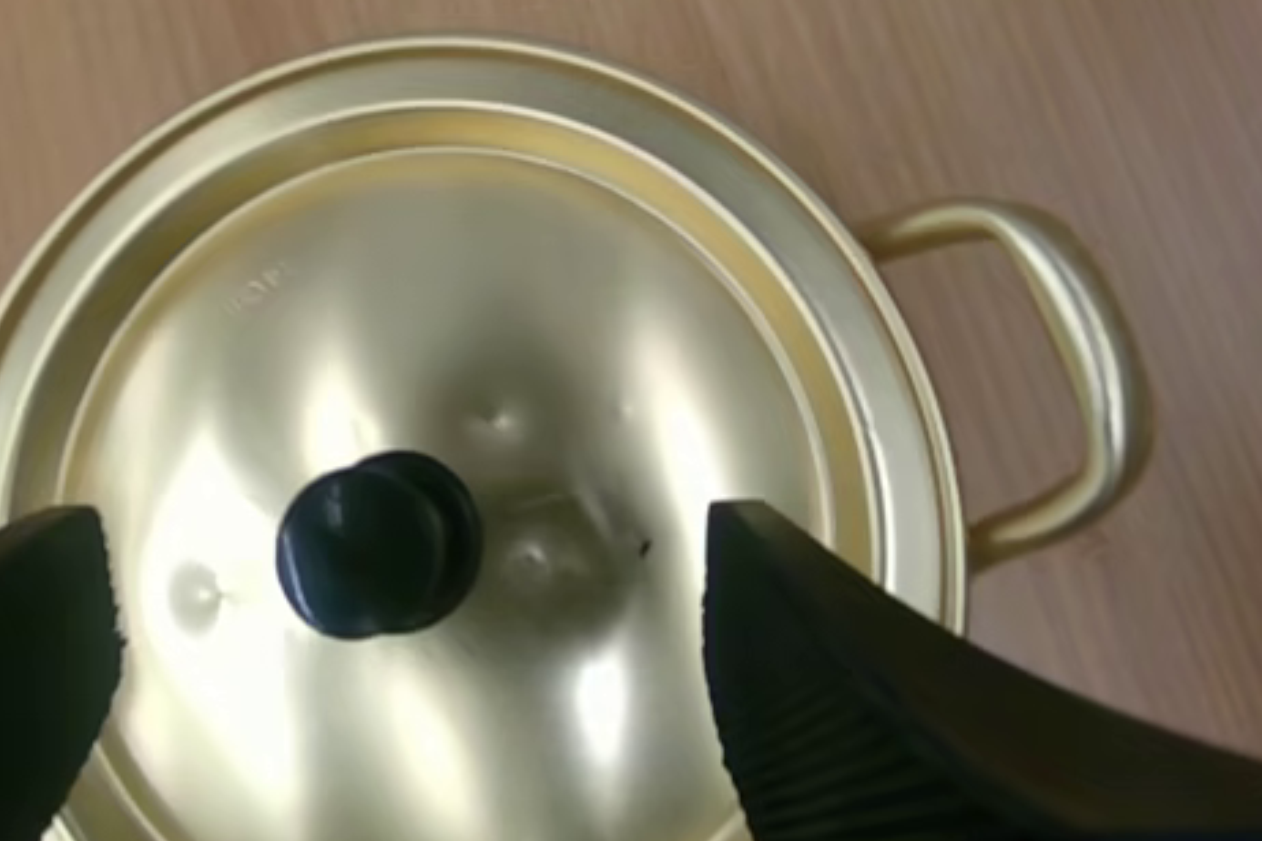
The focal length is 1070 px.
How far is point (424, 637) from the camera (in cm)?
17.2
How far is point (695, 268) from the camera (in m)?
0.18
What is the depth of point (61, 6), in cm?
28.5
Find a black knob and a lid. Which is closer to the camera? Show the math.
Black knob: pixel (381, 547), depth ≈ 14.3 cm
Lid: pixel (531, 307), depth ≈ 18.0 cm
Depths: 14.3 < 18.0
Closer to the camera: black knob
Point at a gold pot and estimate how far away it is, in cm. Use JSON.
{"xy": [1107, 375], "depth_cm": 14.3}
